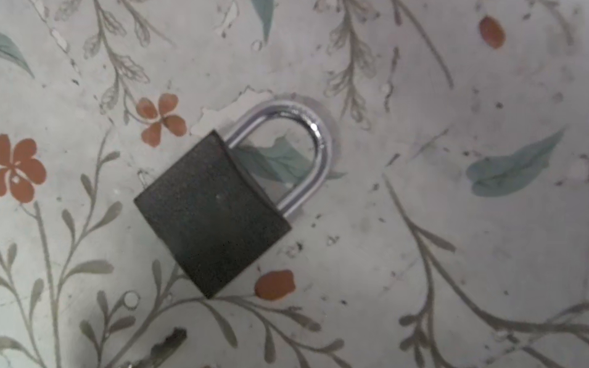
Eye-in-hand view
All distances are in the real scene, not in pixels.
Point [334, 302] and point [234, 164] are 45 mm apart.
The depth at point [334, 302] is 119 mm.
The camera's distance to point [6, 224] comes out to 107 mm.
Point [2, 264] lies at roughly 106 mm from the camera.
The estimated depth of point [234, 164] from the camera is 104 mm.
